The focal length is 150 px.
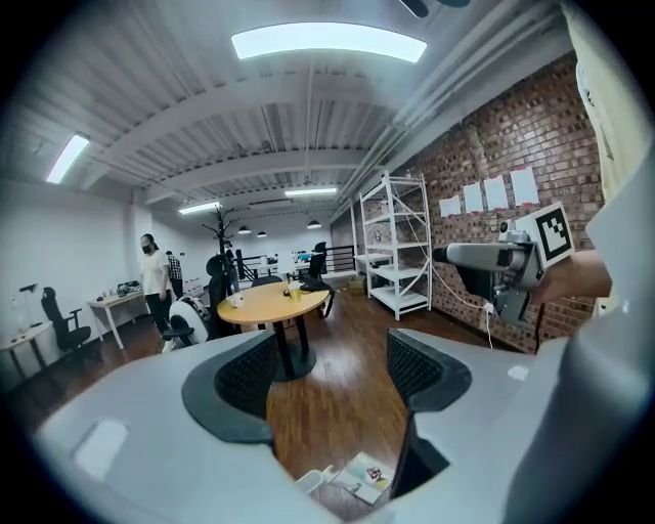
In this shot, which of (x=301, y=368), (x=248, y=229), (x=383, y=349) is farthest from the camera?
(x=248, y=229)

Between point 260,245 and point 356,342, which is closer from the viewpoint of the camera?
point 356,342

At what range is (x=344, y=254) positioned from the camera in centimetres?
526.6

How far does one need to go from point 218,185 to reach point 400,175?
13.557 feet

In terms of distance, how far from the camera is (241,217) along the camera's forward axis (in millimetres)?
4648

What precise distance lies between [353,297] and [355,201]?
3036 mm

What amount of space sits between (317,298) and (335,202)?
4489mm

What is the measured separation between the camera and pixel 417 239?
219.7 centimetres

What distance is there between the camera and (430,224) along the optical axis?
1.878 meters

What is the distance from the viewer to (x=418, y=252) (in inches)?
87.25

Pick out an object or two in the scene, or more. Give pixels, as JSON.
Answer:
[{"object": "dustpan", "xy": [352, 479]}]

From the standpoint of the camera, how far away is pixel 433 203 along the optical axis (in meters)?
1.749

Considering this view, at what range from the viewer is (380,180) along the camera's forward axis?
9.877ft

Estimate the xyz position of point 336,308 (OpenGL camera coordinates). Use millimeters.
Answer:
(108, -884, -2577)

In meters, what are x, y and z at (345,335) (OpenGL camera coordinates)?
(0.190, -0.957, -1.771)

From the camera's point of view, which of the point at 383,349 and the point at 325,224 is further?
the point at 325,224

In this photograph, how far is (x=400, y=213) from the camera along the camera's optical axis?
1841 millimetres

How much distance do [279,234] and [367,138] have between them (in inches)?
148.75
